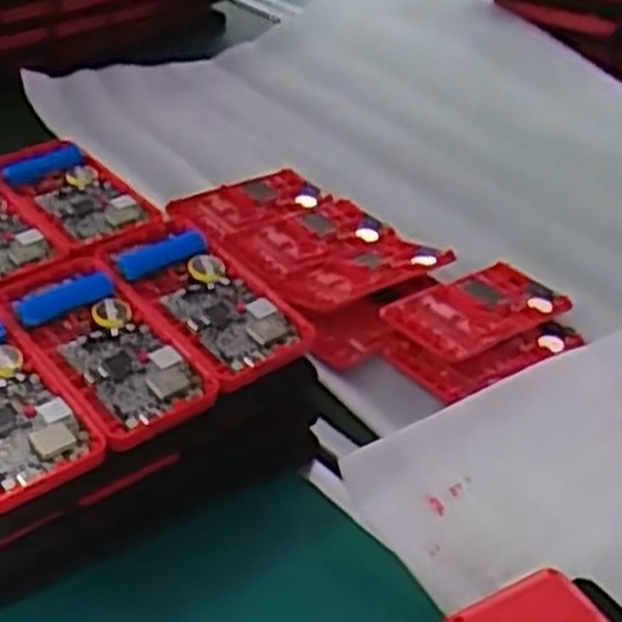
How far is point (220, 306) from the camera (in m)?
0.47
